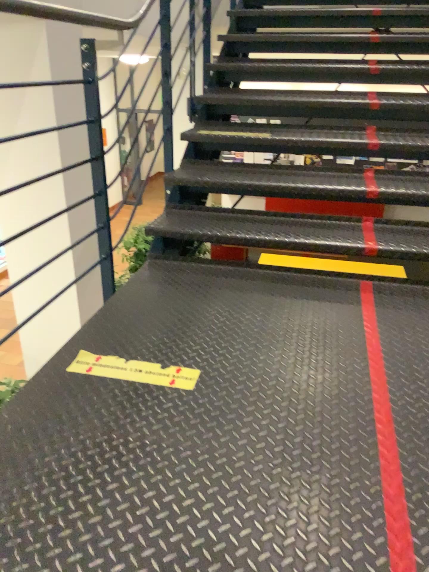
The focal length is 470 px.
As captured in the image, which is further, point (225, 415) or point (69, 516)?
point (225, 415)

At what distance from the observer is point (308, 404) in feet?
4.31

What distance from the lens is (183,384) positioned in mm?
1378

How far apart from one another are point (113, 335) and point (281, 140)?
62.0 inches

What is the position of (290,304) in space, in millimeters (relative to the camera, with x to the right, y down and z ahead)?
(304, 96, 1876)

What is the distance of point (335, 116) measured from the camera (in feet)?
8.77

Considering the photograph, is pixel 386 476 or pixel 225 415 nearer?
pixel 386 476

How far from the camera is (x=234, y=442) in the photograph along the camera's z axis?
1.17 metres

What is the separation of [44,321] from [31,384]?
2.53 meters

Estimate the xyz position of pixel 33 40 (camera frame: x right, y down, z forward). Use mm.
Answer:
(-1156, -1538, 3043)

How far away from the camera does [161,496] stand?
1.02m

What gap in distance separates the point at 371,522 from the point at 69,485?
647mm

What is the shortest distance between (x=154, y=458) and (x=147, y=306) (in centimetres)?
81

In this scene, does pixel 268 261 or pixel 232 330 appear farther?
pixel 268 261

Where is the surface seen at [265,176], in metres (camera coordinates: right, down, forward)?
(0.27, -0.53, 2.45)

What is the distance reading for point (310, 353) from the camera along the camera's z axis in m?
1.56

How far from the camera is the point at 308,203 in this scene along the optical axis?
2.31 meters

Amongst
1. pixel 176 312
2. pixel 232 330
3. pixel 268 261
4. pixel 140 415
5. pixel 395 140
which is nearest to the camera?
pixel 140 415

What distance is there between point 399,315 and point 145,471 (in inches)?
46.4

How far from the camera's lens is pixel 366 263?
2.10 meters

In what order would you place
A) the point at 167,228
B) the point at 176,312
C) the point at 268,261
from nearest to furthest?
the point at 176,312 < the point at 268,261 < the point at 167,228

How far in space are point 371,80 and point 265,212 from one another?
4.10ft

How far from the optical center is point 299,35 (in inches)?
124
